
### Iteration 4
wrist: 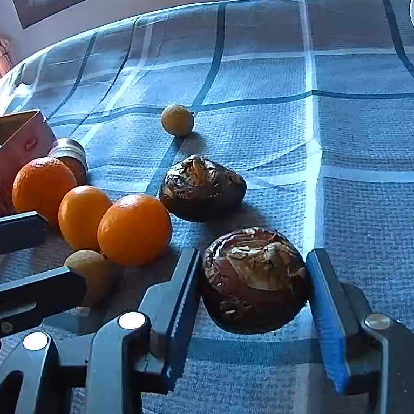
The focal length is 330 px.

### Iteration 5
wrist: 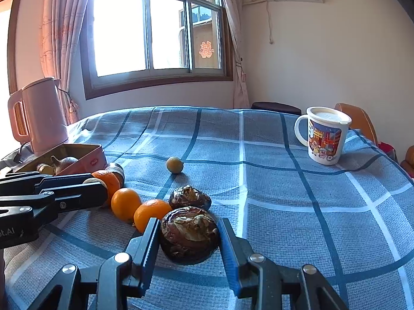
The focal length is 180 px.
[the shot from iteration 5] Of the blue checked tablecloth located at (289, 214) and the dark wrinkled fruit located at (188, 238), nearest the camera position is the dark wrinkled fruit.
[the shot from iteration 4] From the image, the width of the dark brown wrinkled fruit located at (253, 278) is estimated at 3.6 cm.
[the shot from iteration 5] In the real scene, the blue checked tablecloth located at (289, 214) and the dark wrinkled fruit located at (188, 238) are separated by 14.8 cm, point to point.
